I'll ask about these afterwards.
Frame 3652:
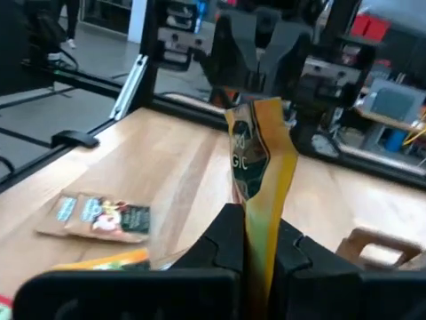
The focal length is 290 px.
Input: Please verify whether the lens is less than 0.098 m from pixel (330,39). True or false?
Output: false
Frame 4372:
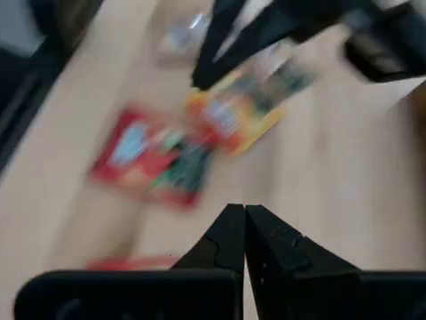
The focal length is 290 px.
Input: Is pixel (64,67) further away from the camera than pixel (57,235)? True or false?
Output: true
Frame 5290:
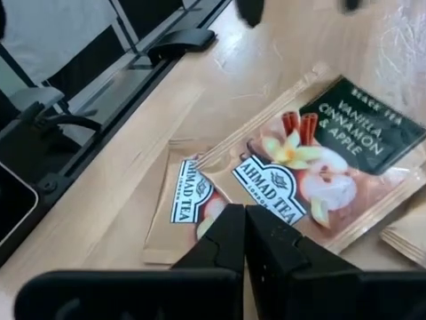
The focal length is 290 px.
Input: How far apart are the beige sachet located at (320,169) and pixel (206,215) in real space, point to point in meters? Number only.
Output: 0.04
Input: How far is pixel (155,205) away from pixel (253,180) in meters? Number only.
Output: 0.04
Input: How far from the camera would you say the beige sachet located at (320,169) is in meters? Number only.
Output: 0.10
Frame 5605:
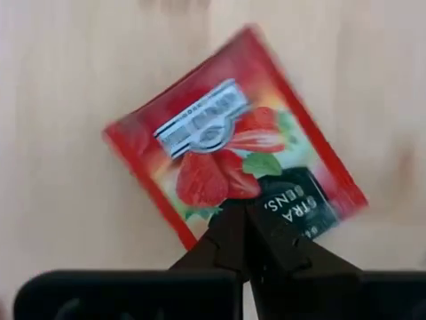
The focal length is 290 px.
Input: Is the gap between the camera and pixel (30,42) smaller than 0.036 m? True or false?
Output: false
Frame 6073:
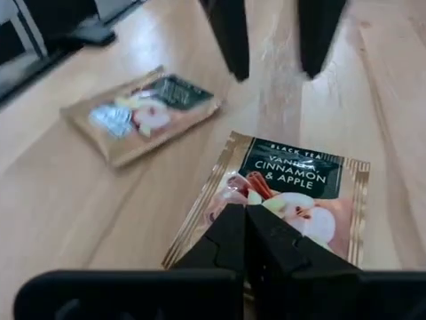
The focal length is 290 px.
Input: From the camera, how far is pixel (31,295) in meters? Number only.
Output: 0.04
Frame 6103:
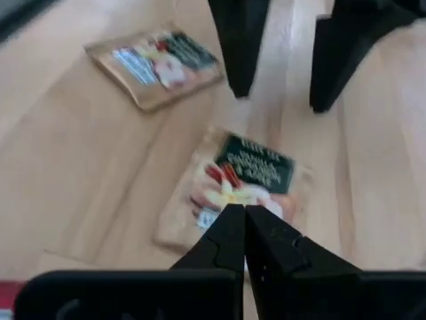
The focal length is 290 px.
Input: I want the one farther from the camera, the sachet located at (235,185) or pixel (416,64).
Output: pixel (416,64)
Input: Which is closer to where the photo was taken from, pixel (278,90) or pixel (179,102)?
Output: pixel (179,102)
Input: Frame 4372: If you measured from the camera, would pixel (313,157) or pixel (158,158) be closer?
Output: pixel (158,158)
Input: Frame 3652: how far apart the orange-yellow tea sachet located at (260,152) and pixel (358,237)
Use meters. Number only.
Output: 0.25
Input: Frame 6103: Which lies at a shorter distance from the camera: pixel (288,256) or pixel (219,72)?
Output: pixel (288,256)
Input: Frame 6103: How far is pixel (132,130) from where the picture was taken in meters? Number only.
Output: 0.16
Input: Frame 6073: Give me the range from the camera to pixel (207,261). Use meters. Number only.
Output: 0.06
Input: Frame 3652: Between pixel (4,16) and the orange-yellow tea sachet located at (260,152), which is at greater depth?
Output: pixel (4,16)
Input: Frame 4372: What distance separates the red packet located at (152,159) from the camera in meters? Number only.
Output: 0.21
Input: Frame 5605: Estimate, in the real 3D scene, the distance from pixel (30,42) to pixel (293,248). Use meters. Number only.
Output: 0.10
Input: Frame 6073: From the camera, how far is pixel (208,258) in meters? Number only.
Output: 0.06
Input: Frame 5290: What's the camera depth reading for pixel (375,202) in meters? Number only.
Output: 0.09
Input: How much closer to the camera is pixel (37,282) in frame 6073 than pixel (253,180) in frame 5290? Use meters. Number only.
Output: 0.07
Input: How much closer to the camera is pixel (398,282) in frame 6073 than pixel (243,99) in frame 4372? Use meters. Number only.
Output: 0.22
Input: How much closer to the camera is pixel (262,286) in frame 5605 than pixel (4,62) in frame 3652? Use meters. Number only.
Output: 2.28
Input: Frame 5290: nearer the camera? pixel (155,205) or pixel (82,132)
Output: pixel (155,205)
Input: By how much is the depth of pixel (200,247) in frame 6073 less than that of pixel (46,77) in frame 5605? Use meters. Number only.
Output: 0.02
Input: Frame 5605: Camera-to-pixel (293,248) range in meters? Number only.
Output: 0.07
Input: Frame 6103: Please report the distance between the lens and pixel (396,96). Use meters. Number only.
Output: 0.24
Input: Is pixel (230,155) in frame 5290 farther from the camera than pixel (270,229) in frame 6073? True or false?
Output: true
